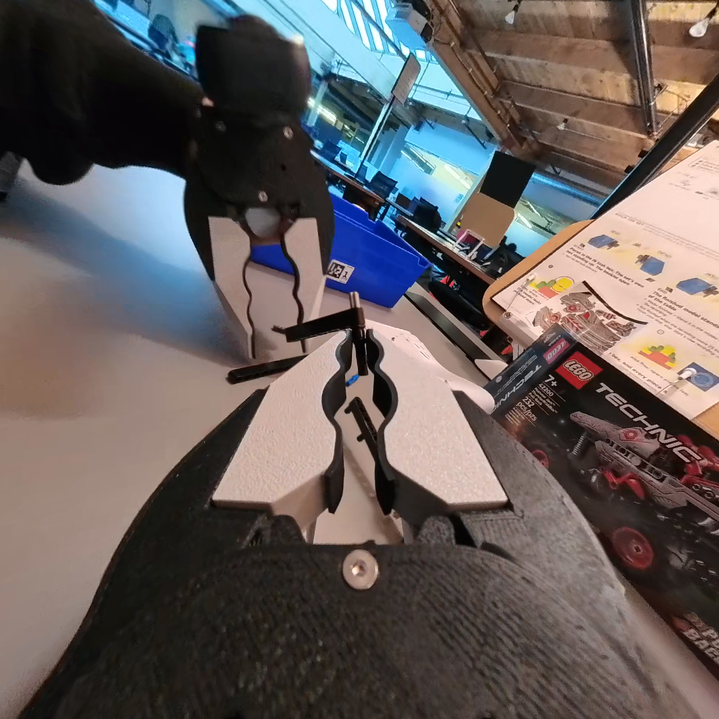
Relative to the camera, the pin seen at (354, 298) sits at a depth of fourteen centimetres.
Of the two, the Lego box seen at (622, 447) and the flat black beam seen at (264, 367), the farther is the Lego box.
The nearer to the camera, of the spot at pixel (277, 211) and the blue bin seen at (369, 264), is the spot at pixel (277, 211).
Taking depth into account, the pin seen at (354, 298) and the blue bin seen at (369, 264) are thirty-five centimetres apart.
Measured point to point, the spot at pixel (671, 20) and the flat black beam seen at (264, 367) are five hundred twenty-eight centimetres apart.
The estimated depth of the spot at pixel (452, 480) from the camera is seven centimetres.
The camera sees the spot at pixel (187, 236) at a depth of thirty-six centimetres.
